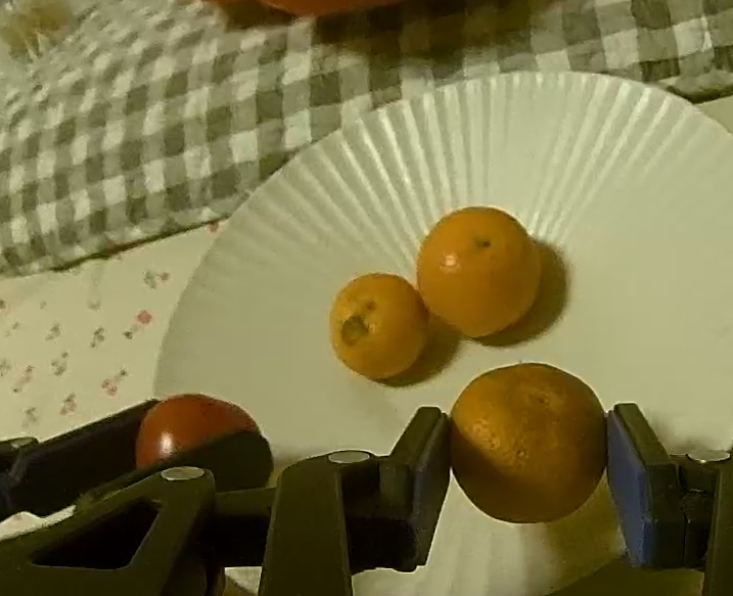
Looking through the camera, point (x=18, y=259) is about 17.9 in away.
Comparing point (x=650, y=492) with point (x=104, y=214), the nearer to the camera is point (x=650, y=492).
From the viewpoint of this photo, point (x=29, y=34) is 23.2 in away.
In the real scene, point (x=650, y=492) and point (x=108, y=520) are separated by 2.8 in, point to point.
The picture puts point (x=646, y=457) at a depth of 4.1 in.
